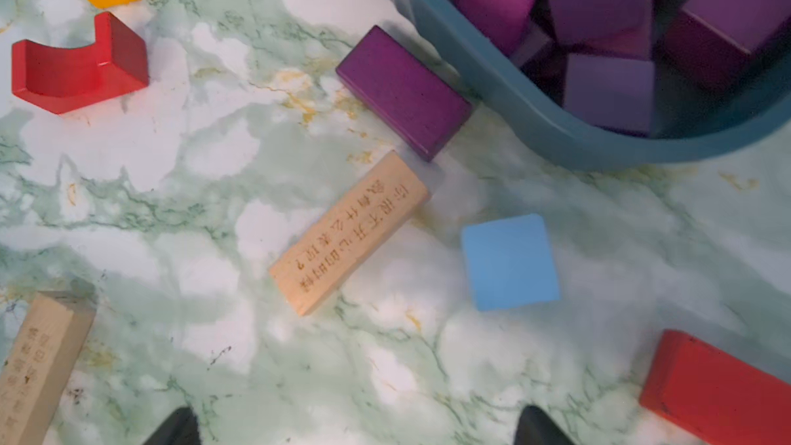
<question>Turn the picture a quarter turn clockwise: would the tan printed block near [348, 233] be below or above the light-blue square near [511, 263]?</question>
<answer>Above.</answer>
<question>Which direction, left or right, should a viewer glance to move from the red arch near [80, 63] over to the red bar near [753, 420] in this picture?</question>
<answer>Right.</answer>
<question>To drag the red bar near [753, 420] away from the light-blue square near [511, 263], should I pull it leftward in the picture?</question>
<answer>No.</answer>
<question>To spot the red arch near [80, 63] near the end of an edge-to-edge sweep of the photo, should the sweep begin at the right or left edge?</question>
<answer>Right.</answer>
